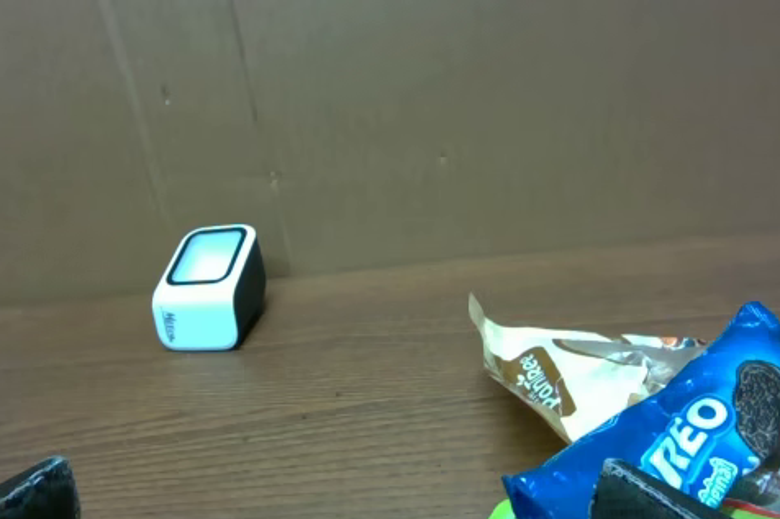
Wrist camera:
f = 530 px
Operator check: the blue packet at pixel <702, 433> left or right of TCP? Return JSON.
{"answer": "right"}

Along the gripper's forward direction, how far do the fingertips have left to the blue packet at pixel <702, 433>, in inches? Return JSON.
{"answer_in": 4.1}

